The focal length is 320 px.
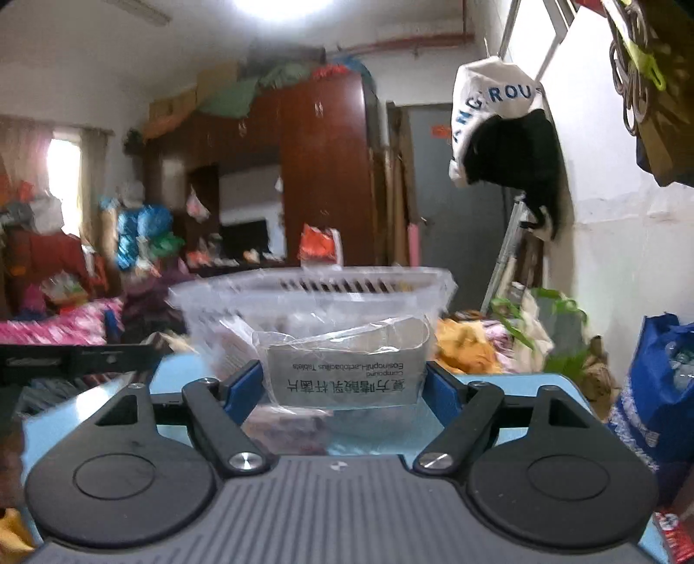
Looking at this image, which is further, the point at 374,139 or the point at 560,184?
the point at 374,139

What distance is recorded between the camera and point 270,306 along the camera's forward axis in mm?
255

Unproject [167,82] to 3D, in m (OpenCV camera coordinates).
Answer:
(-2.168, -2.563, 2.951)

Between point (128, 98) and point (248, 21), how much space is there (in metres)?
2.01

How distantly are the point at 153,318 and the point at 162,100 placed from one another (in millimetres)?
3384

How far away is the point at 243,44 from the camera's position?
2595 millimetres

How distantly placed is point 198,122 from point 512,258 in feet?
10.31

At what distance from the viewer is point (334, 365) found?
11.9 cm

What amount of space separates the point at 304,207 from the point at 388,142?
1026 millimetres

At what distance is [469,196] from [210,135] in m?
2.51

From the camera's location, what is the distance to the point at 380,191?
2586mm

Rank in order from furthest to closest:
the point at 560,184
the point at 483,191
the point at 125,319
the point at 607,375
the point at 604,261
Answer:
the point at 483,191, the point at 125,319, the point at 560,184, the point at 604,261, the point at 607,375

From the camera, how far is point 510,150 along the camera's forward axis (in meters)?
1.10

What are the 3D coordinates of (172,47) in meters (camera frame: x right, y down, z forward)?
(-1.823, -2.585, 2.358)

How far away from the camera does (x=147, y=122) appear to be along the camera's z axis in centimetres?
300.1

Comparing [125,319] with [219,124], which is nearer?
[125,319]

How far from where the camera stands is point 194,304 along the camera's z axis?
0.995 ft

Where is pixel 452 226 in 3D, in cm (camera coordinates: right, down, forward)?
(91.0, -53.0, 257.6)

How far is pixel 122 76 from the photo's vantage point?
8.352 ft

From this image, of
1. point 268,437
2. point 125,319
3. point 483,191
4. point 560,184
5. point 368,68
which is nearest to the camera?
point 268,437

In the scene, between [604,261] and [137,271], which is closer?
[604,261]

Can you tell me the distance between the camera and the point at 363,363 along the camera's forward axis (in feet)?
0.39

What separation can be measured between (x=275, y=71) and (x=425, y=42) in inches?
58.00
